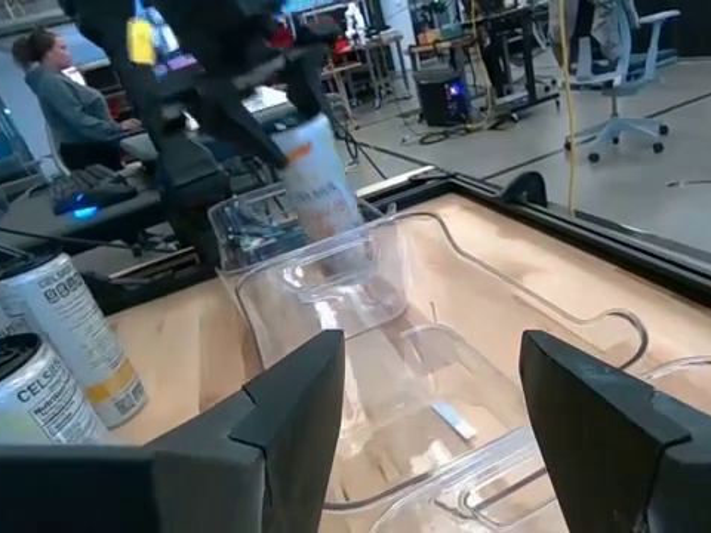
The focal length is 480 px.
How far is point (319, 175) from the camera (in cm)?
40.3
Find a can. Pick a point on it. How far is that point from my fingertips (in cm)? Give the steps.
Where the fingertips would meet: pixel (433, 353), depth ≈ 10.9 cm
Can: pixel (36, 283), depth ≈ 35.7 cm
Forward = object depth - fingertip depth = 35.7 - 10.9 = 24.8 cm
Right of the fingertips ≈ -27.2 cm
Down from the fingertips ≈ -0.9 cm
Distance = √(forward² + right² + down²) = √(24.8² + (-27.2)² + (-0.9)²) = 36.8 cm
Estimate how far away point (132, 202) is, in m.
0.956
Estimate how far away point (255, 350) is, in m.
0.478
